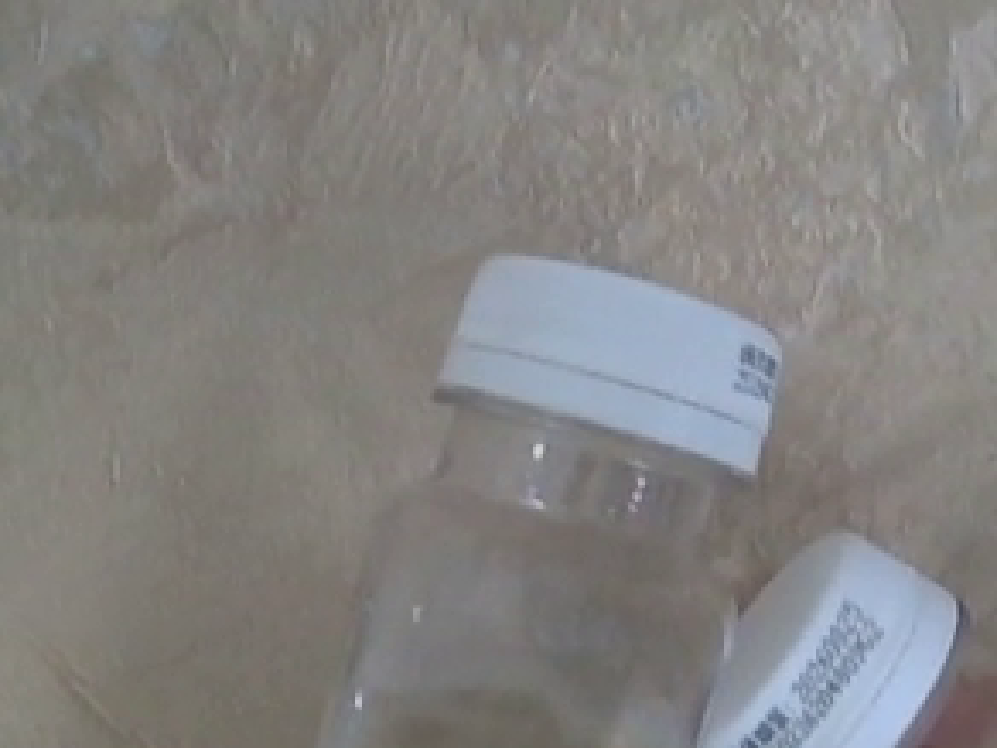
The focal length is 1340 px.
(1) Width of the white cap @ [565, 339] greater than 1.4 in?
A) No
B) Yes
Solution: A
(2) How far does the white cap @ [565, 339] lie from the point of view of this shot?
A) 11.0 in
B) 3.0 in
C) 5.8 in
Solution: C
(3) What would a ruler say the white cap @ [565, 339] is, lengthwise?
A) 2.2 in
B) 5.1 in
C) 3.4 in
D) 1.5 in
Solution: D
